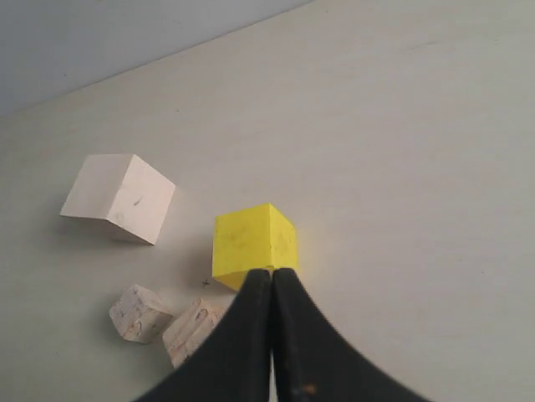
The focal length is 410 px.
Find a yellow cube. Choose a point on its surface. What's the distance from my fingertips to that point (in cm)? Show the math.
Where the fingertips would meet: at (271, 301), depth: about 12.0 cm
Yellow cube: at (253, 238), depth: about 36.1 cm
Ahead = object depth - fingertip depth = 36.1 - 12.0 = 24.1 cm
Right of the fingertips: about -1.2 cm
Down from the fingertips: about 1.3 cm
Total distance = sqrt(ahead^2 + right^2 + down^2) = sqrt(24.1^2 + (-1.2)^2 + 1.3^2) = 24.2 cm
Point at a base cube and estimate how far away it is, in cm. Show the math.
Location: (119, 194)
Edges: (78, 176), (165, 214)
Span in the image = sqrt((165 - 78)^2 + (214 - 176)^2) = 95 px
Physical span: about 10.6 cm
Depth = focal length * physical span / span in the image = 410 * 10.6 / 95 = 45.7 cm
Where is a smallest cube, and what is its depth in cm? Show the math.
Location: (140, 316)
Edges: (121, 297), (157, 334)
Span in the image = sqrt((157 - 121)^2 + (334 - 297)^2) = 52 px
Physical span: about 5.4 cm
Depth = focal length * physical span / span in the image = 410 * 5.4 / 52 = 42.6 cm
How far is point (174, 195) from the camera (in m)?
0.52
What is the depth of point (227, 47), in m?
0.60
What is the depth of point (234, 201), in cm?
46.6
